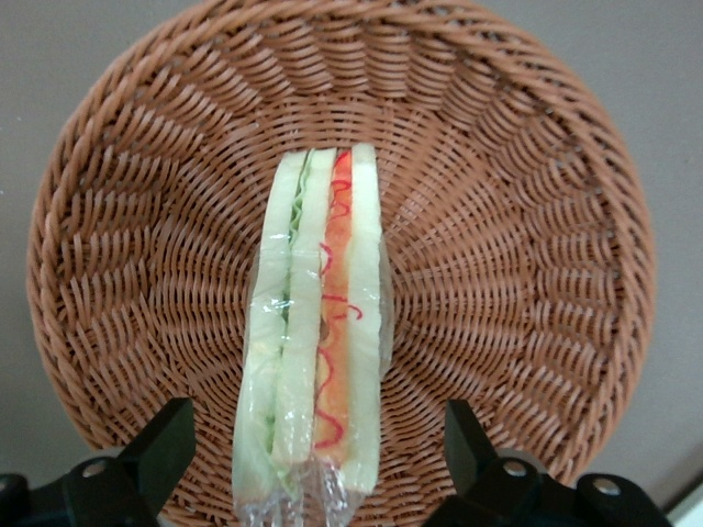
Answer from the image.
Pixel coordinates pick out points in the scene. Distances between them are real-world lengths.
Query: Measure the straight-line distance from pixel (209, 399) to pixel (261, 356). Reply in plain English.
Result: The Euclidean distance from pixel (209, 399) to pixel (261, 356) measures 131 millimetres.
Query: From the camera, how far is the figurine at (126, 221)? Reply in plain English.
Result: I don't see the figurine anywhere in the frame.
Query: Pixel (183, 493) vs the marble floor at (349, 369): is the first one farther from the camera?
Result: The camera can't see the marble floor from here.
Query: Does pixel (494, 379) lie farther from the camera than pixel (263, 264)?
Result: yes
Query: I'd like to know the distance between pixel (422, 284) and the basket at (528, 220). Reply in plain English.
Result: The actual distance between pixel (422, 284) and the basket at (528, 220) is close to 66 millimetres.
Query: What's the spatial distance between pixel (3, 280) and the sandwich at (316, 350)? Reply in plain English.
Result: In the real scene, pixel (3, 280) and the sandwich at (316, 350) are separated by 227 millimetres, point to point.
